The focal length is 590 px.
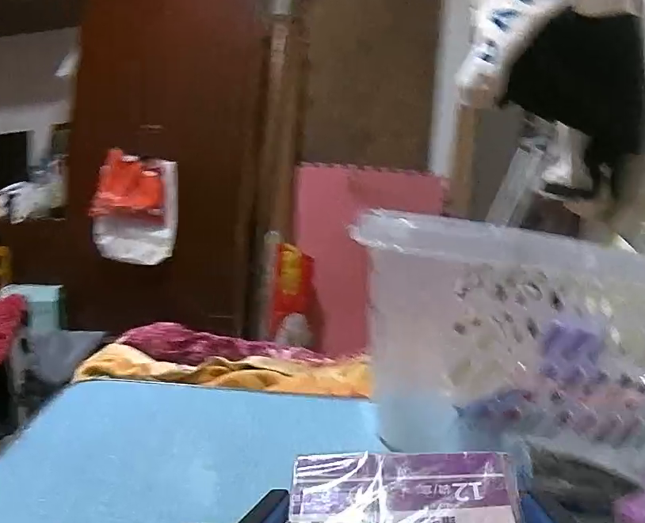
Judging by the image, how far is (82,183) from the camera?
2.377 metres

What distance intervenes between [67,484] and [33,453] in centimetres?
3.9

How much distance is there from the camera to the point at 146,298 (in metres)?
2.428

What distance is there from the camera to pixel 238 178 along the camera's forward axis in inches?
94.56

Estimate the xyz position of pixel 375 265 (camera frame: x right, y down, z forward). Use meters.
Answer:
(0.029, 0.002, 0.322)

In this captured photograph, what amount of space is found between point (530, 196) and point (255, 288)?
4.229 ft

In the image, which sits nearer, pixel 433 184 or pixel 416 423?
pixel 416 423

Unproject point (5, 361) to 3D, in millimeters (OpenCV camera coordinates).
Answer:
(-551, 146, 903)

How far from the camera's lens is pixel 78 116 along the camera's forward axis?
234.9cm

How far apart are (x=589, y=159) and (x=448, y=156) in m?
1.646

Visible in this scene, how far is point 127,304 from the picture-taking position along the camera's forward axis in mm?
2424

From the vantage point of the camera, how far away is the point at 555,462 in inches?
8.64

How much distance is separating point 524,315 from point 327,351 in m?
2.625

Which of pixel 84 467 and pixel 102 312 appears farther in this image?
pixel 102 312

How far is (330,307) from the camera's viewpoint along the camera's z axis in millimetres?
2865

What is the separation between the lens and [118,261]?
2.409m

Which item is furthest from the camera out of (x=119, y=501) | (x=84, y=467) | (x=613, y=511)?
(x=84, y=467)

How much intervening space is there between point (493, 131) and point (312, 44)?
992 millimetres

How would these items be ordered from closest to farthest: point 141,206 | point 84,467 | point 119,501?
point 119,501 < point 84,467 < point 141,206

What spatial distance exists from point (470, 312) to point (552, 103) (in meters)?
1.140

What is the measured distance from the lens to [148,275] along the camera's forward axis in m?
2.420

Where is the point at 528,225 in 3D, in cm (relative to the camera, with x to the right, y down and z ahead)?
(66.5, -13.3, 185.8)

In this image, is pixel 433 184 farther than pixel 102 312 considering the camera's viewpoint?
Yes
